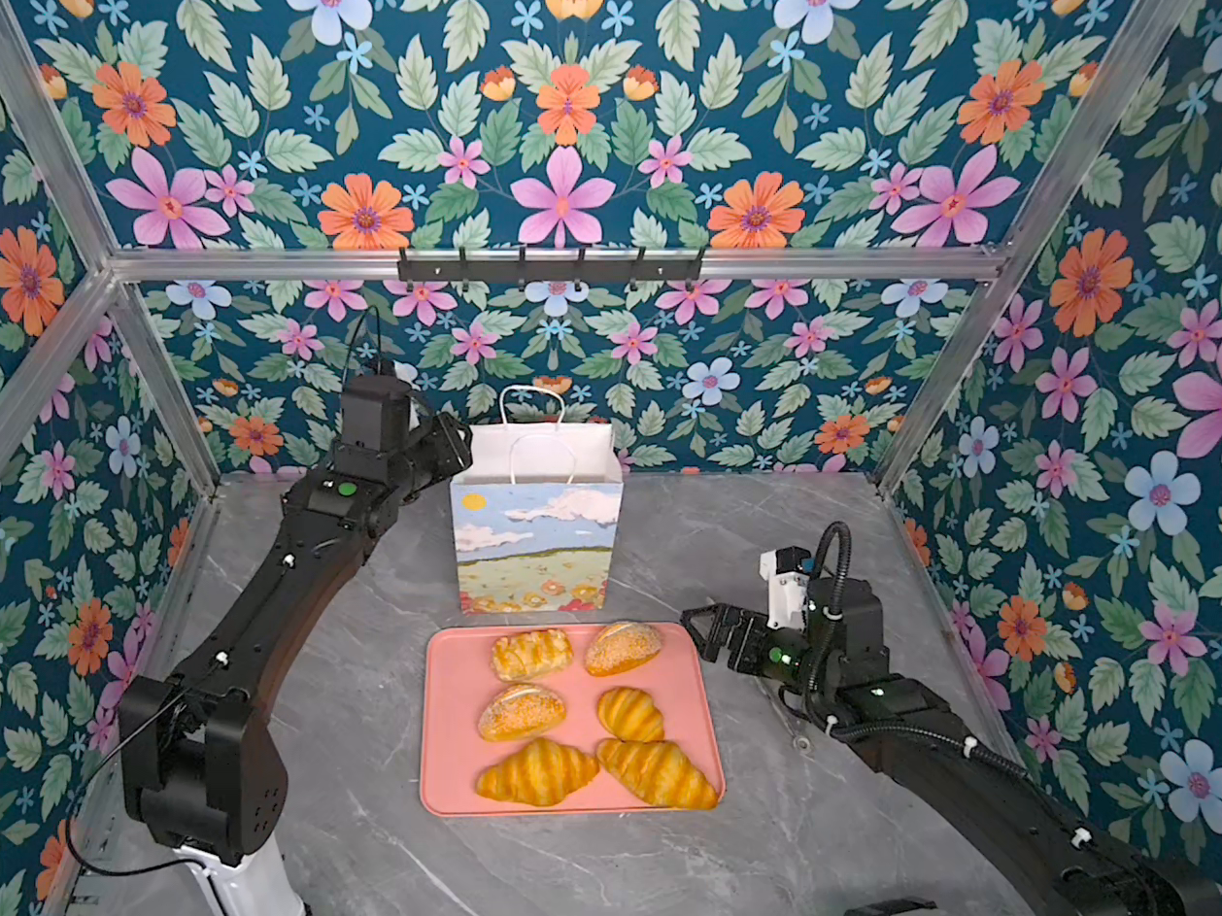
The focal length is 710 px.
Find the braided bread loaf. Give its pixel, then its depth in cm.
(518, 657), 96.3 cm
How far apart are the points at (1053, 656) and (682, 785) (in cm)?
51.4
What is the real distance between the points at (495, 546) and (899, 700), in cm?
50.3
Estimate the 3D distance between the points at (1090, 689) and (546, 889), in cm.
69.4
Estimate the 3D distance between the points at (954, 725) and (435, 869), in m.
0.572
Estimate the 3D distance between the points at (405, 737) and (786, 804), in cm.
49.0
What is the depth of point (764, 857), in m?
0.844
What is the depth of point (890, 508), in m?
1.253
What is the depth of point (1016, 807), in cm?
49.4
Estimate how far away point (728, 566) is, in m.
1.116
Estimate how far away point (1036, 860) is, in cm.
46.1
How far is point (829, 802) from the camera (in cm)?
88.3
